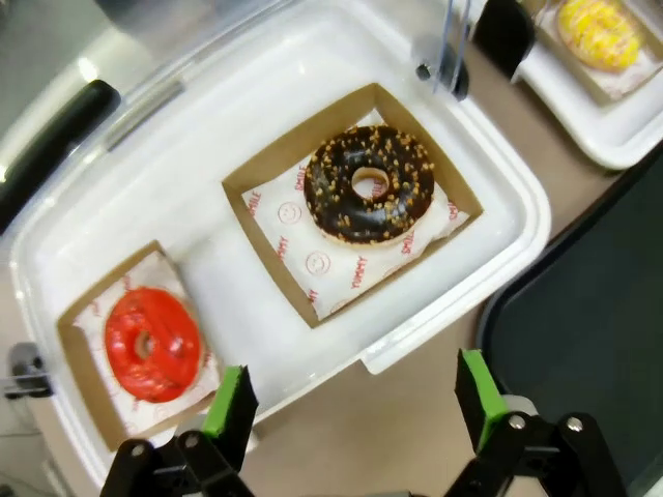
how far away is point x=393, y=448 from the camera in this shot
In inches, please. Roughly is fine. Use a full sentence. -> The range from the camera to point x=393, y=448 is 10 in.
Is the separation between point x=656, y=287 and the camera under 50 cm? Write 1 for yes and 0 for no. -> 1
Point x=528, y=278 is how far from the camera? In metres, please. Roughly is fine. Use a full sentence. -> The distance between the lens and point x=528, y=278 is 0.26 m.
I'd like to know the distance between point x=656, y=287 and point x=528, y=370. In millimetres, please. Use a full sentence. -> The actual distance between point x=656, y=287 and point x=528, y=370 is close to 152 mm.
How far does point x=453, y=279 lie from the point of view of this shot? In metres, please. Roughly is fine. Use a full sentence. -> In camera coordinates, point x=453, y=279 has a depth of 0.26 m.
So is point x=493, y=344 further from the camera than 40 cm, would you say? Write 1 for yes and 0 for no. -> 0
